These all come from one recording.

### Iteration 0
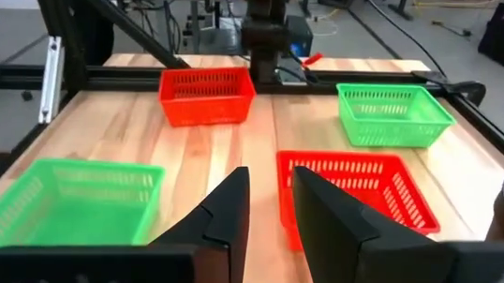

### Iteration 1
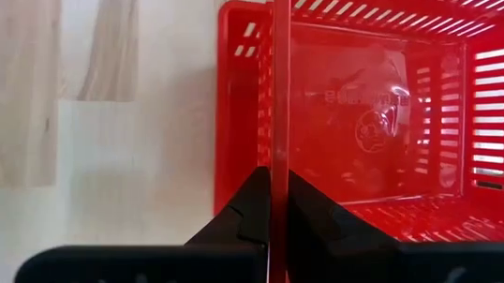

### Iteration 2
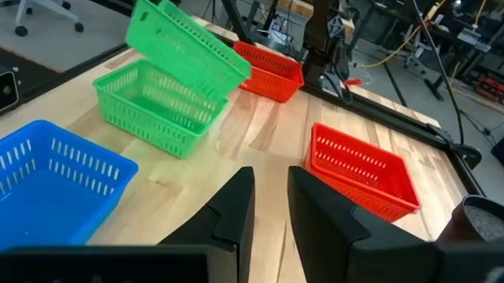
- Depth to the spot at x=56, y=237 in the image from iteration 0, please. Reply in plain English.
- About 330 millimetres.
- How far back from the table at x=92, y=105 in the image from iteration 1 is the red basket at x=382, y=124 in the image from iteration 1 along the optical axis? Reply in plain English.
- The red basket at x=382, y=124 in the image from iteration 1 sits 31 millimetres further back.
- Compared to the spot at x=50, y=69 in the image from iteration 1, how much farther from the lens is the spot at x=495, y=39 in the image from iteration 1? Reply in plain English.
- 34 millimetres behind.
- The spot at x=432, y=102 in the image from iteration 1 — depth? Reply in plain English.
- Depth: 213 millimetres.
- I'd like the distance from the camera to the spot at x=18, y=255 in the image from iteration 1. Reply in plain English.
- It's roughly 160 millimetres from the lens.
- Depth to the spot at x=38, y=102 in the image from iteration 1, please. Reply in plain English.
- I'd estimate 165 millimetres.
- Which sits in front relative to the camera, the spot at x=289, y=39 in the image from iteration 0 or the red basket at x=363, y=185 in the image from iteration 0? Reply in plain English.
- I'd say the red basket at x=363, y=185 in the image from iteration 0.
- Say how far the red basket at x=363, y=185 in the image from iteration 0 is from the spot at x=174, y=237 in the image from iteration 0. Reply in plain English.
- Around 372 millimetres.
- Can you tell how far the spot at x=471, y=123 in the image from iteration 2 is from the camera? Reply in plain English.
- Estimated at 3818 millimetres.
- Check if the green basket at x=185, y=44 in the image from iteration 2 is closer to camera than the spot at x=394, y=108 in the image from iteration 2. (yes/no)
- Yes.
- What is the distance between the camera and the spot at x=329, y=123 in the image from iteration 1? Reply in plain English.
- The spot at x=329, y=123 in the image from iteration 1 sits about 193 millimetres away.
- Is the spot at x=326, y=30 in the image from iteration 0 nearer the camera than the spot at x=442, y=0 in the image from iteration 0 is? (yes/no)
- Yes.
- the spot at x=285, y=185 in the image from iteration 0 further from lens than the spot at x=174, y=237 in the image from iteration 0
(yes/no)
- Yes.
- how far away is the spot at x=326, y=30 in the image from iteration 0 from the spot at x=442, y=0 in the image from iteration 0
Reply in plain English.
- I get 2383 millimetres.
